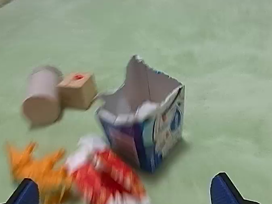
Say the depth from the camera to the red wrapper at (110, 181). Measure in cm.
19.9 cm.
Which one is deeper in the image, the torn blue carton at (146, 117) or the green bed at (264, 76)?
The green bed.
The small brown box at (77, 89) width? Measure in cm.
4.9 cm.
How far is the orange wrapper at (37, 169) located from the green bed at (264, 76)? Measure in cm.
29.1 cm.
